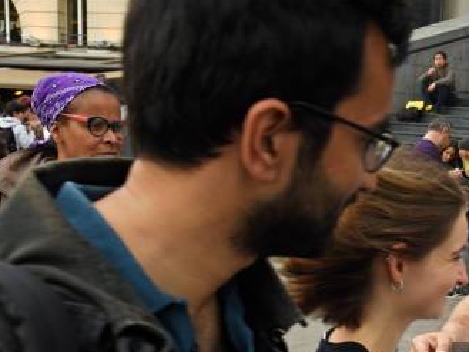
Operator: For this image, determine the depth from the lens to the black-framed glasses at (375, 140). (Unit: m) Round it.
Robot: 1.59 m
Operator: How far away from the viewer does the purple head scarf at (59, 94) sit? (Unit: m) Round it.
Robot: 3.17 m
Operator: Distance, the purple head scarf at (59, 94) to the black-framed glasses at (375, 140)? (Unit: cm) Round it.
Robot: 179 cm
